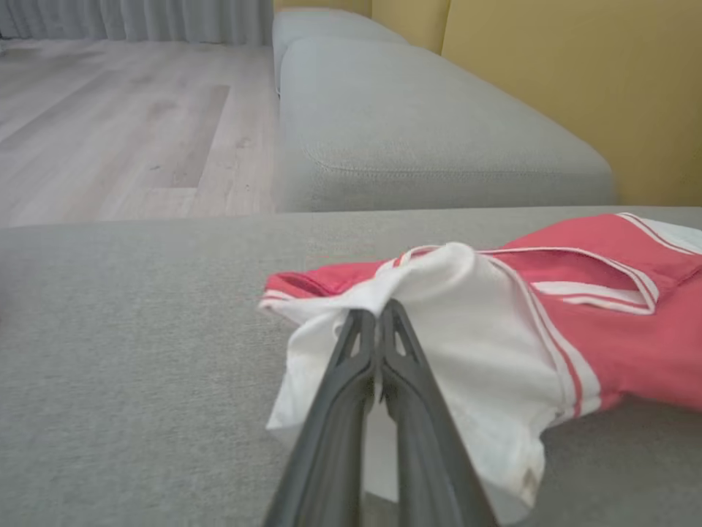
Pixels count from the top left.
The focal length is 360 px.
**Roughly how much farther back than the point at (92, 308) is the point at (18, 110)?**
approx. 133.9cm

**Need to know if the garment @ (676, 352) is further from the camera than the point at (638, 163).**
no

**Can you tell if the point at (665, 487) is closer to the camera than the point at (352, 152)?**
yes

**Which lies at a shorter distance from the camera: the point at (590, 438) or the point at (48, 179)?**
the point at (590, 438)

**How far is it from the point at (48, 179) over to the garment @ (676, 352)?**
approx. 145.3cm

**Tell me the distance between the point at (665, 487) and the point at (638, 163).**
approx. 64.7cm

